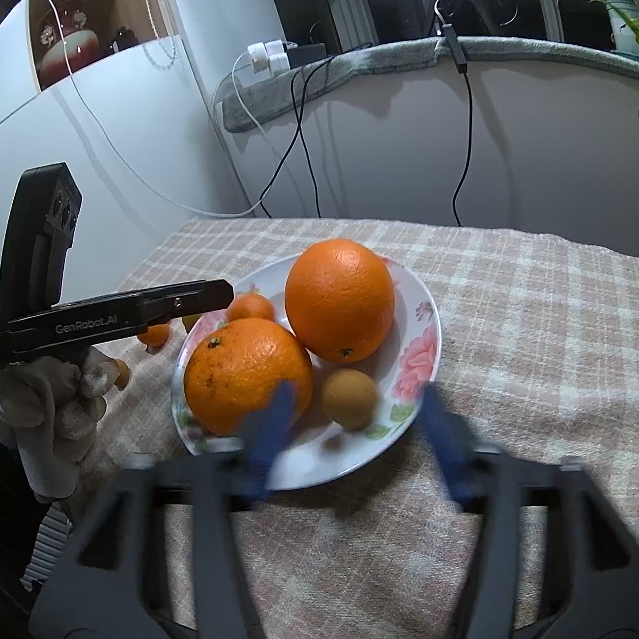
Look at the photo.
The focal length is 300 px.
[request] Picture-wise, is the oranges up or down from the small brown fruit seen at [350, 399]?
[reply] up
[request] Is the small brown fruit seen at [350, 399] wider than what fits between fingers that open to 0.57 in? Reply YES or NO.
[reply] YES
